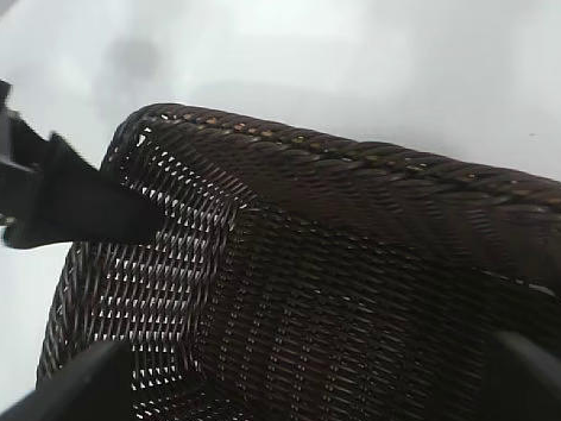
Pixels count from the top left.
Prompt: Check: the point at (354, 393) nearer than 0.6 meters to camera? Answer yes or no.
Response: Yes

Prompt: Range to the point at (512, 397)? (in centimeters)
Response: Depth: 10.5 centimeters.

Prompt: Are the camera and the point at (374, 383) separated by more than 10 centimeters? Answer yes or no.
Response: Yes

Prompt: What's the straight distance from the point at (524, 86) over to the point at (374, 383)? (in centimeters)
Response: Roughly 15.6 centimeters in a straight line.

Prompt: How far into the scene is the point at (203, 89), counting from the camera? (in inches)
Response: The depth is 15.4 inches.

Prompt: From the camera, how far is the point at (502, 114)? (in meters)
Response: I'd estimate 0.290 meters.

